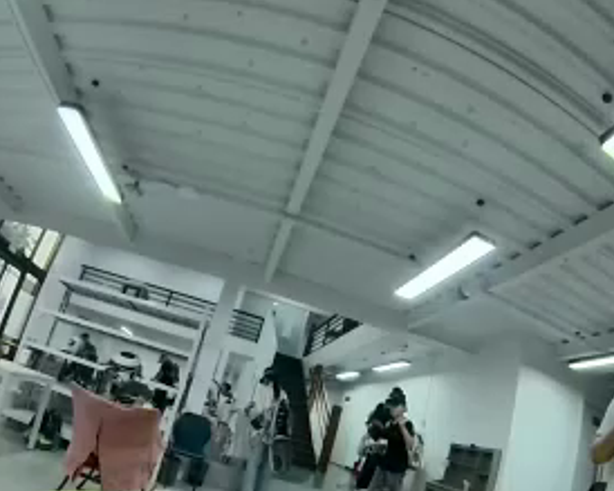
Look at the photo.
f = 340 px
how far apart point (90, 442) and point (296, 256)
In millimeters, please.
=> ~3267 millimeters
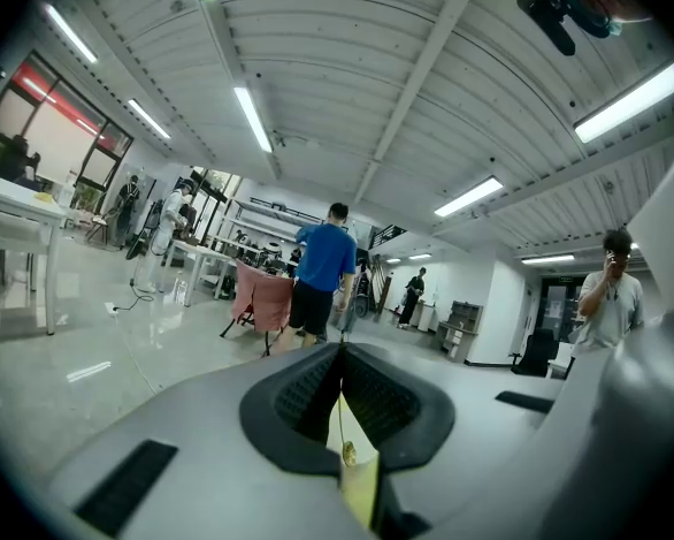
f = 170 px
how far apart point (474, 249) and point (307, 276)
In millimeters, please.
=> ~4853 millimeters
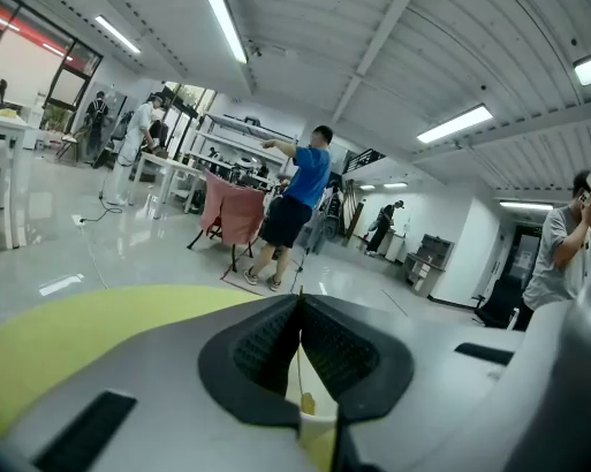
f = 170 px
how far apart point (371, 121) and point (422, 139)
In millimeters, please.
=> ~1305 millimeters
